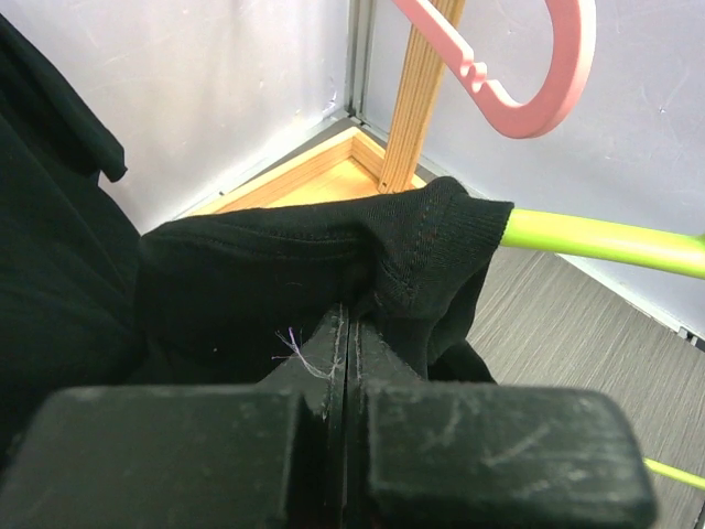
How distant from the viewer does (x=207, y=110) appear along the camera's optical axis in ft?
1.90

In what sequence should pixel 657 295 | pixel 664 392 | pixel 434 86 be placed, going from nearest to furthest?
pixel 434 86
pixel 664 392
pixel 657 295

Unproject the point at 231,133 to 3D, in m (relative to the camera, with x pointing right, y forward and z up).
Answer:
(-0.179, 0.638, 0.196)

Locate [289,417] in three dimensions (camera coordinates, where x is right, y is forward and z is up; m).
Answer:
(-0.005, 0.035, -0.012)

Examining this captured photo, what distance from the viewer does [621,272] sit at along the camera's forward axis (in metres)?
0.62

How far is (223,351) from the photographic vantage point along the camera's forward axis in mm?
166

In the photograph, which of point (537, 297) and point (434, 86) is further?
point (537, 297)

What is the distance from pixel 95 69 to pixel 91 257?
0.794 ft

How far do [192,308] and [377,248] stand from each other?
7.6 cm

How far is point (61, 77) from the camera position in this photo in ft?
1.06

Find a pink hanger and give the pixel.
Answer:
(518,116)

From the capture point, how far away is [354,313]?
0.13m

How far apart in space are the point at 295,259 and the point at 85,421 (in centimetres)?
10.5

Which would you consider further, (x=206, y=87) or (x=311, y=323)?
(x=206, y=87)

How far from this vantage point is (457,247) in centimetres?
11.2

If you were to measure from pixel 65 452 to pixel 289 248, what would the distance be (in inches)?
4.16

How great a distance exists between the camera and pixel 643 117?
1.641 feet

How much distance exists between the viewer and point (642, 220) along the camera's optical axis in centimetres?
57.4
